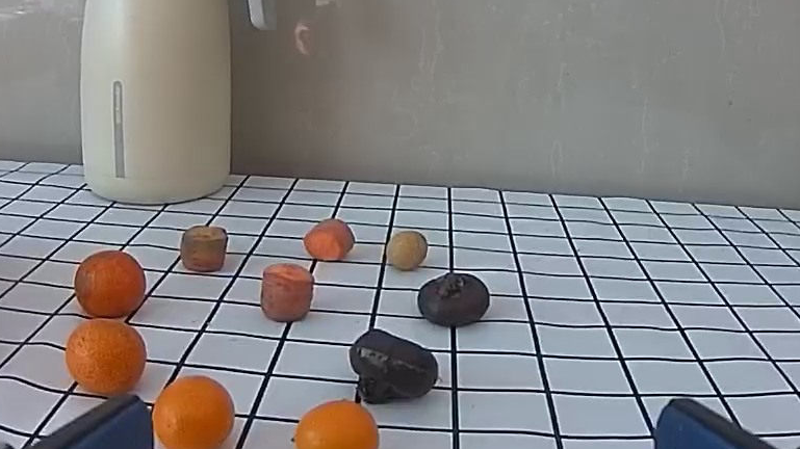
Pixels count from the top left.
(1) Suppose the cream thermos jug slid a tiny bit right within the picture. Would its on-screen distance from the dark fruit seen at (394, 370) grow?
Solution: no
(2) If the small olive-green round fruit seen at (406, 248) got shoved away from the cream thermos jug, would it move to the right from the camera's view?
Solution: yes
